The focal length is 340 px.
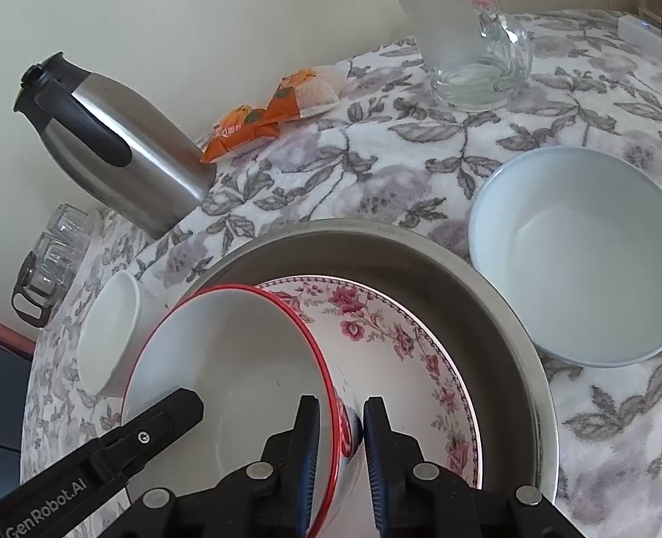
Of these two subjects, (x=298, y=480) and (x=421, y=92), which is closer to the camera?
(x=298, y=480)

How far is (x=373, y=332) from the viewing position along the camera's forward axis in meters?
0.145

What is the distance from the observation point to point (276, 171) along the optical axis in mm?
319

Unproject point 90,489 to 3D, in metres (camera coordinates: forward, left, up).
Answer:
(0.071, 0.079, -0.067)

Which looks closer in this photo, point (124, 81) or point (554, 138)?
point (554, 138)

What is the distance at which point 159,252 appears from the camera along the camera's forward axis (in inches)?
14.19

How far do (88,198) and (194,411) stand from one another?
67.7 centimetres

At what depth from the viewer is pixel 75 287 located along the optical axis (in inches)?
19.25

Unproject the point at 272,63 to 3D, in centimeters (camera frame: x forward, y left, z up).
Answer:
(43.4, 8.5, 30.9)

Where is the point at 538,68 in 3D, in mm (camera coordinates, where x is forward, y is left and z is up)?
(243, -197, 205)

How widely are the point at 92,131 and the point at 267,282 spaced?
0.226 m

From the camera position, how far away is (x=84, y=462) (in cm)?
7.5

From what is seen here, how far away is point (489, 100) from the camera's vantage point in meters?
0.238

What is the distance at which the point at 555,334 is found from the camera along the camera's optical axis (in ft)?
0.459

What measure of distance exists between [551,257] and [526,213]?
0.026m

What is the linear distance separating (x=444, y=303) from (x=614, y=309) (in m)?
0.100

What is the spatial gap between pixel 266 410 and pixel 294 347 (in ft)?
0.121

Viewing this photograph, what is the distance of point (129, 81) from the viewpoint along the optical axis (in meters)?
0.407

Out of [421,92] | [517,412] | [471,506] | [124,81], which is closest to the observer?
[471,506]

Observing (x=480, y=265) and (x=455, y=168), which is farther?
(x=455, y=168)

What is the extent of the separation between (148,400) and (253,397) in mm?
54

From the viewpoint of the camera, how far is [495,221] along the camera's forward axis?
0.148 meters

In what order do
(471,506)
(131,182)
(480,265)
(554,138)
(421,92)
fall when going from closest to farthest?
(471,506) < (480,265) < (554,138) < (421,92) < (131,182)
